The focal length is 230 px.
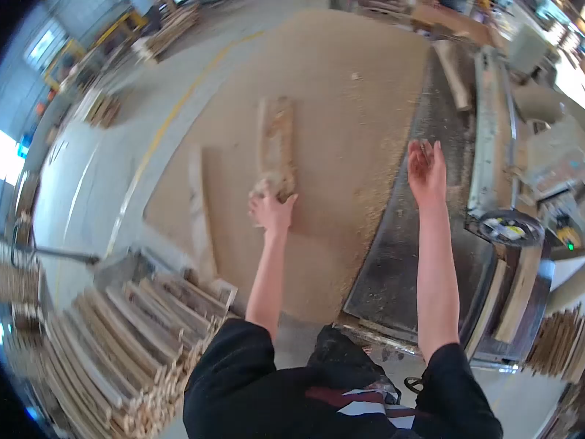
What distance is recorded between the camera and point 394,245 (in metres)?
0.584

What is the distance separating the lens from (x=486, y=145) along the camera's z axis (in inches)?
19.11

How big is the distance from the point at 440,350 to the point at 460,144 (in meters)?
0.699

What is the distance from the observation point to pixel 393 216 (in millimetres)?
607

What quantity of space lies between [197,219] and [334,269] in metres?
0.449

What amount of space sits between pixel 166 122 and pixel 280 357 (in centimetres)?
217.2

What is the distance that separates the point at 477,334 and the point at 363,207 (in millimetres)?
548

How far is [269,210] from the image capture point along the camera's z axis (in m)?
0.608

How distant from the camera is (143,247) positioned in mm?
1511

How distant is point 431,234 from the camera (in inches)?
14.52

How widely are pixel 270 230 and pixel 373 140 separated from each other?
0.435 meters

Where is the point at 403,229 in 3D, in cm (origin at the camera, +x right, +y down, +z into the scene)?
(31.5, 3.0, 58.8)

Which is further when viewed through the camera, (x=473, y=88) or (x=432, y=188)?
(x=473, y=88)

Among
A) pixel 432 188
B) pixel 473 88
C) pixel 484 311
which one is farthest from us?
pixel 473 88

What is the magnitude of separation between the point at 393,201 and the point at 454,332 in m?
0.426

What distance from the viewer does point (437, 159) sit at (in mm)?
380

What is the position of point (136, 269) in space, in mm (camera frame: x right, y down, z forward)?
(-1247, 401, 1440)

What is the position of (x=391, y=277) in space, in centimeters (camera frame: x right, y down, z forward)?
(27.3, 16.2, 56.7)

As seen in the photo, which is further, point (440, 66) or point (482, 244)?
point (440, 66)

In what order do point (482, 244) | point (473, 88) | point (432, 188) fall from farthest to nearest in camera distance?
1. point (473, 88)
2. point (482, 244)
3. point (432, 188)

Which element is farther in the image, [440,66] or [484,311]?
[440,66]

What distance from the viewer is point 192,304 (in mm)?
1073

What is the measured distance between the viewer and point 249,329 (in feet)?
1.174
